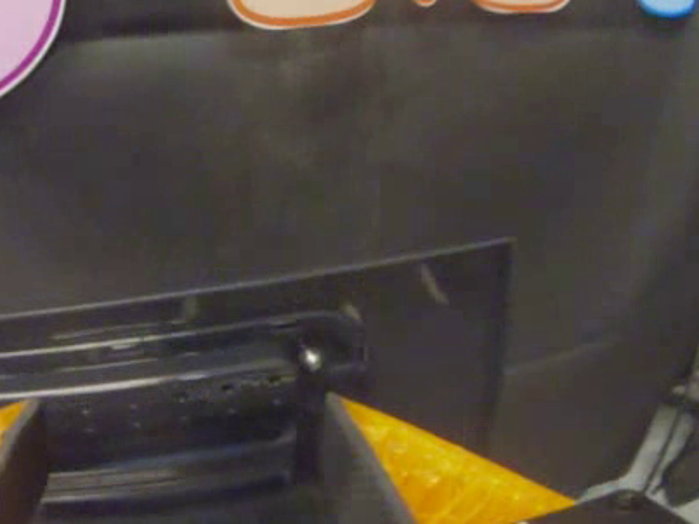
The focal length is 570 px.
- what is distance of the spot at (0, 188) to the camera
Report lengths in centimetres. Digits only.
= 32.1
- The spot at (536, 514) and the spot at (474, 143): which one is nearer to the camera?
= spot at (536, 514)
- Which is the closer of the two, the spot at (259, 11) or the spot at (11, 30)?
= spot at (11, 30)
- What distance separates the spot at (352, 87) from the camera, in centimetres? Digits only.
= 38.6
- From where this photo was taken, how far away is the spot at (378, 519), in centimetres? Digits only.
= 10.5
